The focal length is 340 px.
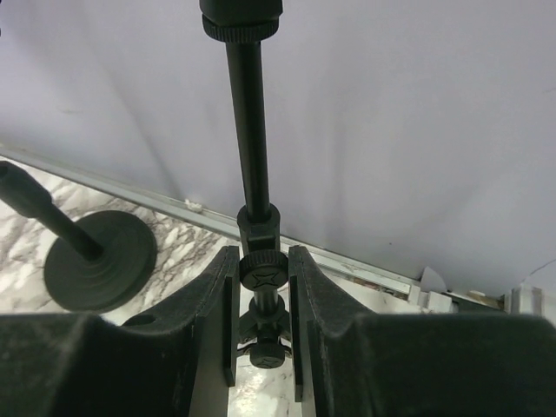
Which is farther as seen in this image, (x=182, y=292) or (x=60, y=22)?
(x=60, y=22)

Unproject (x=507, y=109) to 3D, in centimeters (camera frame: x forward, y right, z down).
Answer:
(18.6, 12.6, -5.6)

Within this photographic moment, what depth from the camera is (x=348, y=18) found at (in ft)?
0.587

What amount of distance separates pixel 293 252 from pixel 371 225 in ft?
0.672

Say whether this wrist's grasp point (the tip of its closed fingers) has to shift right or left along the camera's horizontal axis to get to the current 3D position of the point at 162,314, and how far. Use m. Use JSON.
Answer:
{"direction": "left", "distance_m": 0.020}

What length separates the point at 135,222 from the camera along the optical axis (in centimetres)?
35.4

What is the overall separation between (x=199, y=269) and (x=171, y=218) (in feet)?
0.232

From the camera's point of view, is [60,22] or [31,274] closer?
[60,22]

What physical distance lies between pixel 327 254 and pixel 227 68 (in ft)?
0.707

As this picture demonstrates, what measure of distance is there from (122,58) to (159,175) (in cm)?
15.7

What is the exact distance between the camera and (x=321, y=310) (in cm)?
7.8

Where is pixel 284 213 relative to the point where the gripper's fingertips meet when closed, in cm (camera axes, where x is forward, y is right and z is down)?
(21.1, 1.0, -1.7)

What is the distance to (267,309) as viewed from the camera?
0.193m

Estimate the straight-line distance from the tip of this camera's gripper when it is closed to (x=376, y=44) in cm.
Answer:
13.0

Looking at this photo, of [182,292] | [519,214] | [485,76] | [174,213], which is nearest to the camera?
[182,292]

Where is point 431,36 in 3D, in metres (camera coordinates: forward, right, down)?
(0.171, 0.077, -0.088)

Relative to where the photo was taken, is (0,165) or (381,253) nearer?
(0,165)

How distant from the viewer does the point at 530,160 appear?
20.7 centimetres

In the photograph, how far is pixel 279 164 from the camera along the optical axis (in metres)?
0.300

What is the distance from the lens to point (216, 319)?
8.8 centimetres

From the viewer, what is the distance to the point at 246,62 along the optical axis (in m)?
0.103

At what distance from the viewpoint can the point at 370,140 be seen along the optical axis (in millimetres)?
240

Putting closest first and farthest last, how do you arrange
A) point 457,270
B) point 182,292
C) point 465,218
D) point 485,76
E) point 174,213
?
point 182,292
point 485,76
point 465,218
point 457,270
point 174,213

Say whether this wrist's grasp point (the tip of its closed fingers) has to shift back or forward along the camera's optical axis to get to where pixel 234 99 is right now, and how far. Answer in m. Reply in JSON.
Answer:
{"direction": "back", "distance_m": 0.036}

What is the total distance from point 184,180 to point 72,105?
0.135 m

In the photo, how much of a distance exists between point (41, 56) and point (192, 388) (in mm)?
353

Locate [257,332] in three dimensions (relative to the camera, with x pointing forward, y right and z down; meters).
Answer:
(0.210, -0.014, 0.075)
